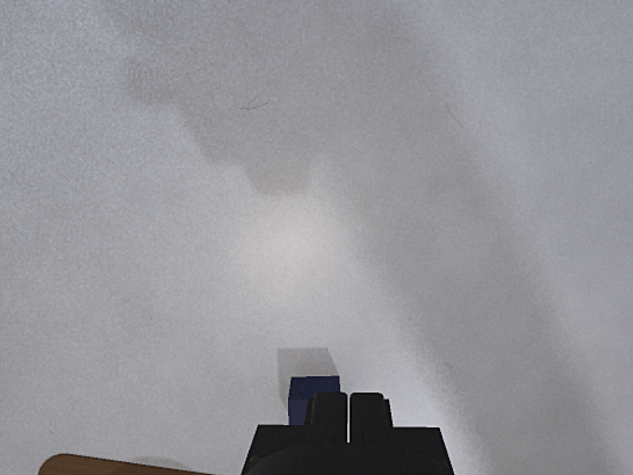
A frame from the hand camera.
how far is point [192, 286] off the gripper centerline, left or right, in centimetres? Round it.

8 cm left

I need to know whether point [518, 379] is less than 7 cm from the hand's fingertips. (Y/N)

N

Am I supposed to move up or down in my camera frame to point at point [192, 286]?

up

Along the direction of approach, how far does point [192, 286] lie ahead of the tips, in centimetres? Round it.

10 cm

